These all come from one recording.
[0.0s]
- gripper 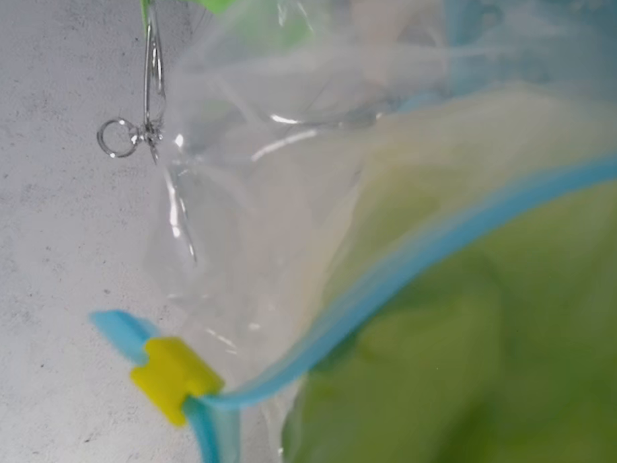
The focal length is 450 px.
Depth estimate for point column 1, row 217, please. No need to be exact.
0.66 m
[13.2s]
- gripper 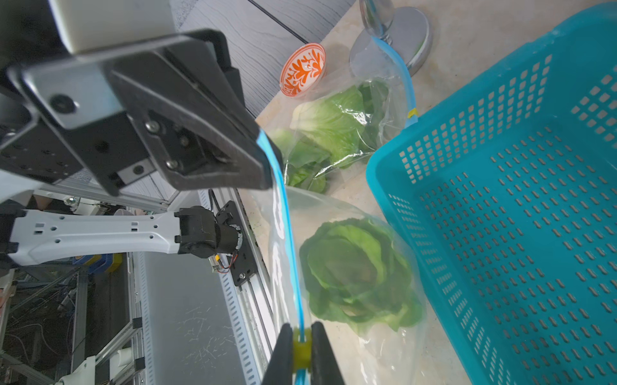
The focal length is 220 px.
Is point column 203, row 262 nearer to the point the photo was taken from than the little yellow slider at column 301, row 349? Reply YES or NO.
NO
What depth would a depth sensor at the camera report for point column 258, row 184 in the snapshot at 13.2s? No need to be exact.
0.10 m
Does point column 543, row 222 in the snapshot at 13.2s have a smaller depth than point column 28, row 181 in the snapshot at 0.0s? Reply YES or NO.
YES
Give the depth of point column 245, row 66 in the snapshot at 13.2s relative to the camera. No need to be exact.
0.54 m
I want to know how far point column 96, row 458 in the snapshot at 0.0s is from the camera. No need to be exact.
0.68 m
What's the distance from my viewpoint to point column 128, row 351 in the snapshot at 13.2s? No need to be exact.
0.66 m
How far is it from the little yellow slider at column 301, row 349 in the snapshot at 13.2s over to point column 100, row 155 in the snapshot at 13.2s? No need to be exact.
0.13 m
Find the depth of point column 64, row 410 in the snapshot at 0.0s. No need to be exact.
0.68 m
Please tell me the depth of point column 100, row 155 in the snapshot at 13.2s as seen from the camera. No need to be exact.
0.11 m
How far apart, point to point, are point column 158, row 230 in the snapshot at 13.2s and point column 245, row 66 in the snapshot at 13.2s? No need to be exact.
0.42 m
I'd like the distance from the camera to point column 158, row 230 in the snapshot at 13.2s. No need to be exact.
0.37 m
